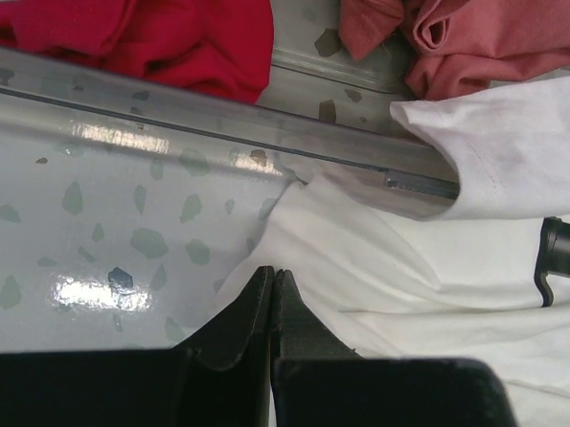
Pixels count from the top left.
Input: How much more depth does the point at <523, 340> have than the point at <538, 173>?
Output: 117 mm
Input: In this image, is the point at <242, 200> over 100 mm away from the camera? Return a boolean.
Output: True
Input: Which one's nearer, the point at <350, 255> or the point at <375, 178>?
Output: The point at <375, 178>
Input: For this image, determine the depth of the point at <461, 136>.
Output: 149 mm
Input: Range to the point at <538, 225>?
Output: 257 mm
